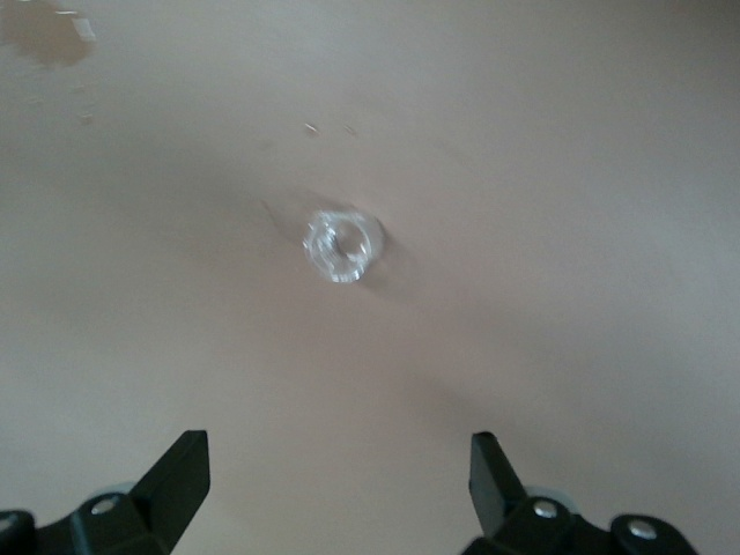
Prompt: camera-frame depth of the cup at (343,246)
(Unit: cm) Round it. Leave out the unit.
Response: 38

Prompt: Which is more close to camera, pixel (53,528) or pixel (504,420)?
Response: pixel (53,528)

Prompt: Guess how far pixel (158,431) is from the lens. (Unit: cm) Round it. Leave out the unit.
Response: 47

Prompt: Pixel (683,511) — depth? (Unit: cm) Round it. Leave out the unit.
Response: 37

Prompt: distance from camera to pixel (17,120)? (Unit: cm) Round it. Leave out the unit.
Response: 42

